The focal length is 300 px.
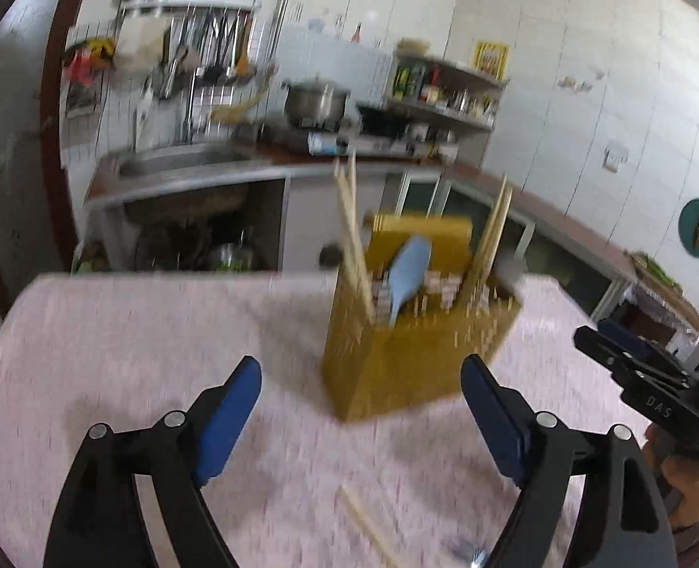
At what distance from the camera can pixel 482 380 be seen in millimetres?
92

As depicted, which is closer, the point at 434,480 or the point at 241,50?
the point at 434,480

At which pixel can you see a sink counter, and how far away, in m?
(186, 169), 0.709 m

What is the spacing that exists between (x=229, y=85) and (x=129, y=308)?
108.1 cm

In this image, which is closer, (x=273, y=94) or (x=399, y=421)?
(x=399, y=421)

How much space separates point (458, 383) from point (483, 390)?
200 millimetres

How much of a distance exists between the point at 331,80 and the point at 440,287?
1515 mm

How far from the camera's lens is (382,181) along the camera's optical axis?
1.267 m

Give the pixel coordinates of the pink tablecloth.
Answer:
[143, 342]

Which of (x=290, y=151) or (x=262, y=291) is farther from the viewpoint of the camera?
(x=290, y=151)

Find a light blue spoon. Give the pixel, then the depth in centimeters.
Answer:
[410, 274], 24.8 centimeters

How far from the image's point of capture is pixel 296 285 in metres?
0.400

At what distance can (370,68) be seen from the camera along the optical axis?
4.603ft

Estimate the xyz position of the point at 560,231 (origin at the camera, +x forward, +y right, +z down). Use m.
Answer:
(1.040, 0.910, -0.228)

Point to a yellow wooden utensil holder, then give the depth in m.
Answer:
(408, 351), 0.204 m

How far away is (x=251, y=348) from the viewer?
29.8 cm

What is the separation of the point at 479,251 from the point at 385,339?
0.150 meters

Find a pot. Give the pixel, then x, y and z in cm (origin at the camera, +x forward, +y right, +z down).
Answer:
(317, 103), at (97.7, -12.8, -68.2)

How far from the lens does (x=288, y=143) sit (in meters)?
1.015

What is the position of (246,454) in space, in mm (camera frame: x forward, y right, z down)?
(205, -85, 140)

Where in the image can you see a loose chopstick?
(379, 539)

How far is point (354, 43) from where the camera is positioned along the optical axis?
4.049ft

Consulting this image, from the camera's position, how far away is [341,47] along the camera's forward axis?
121.0 centimetres
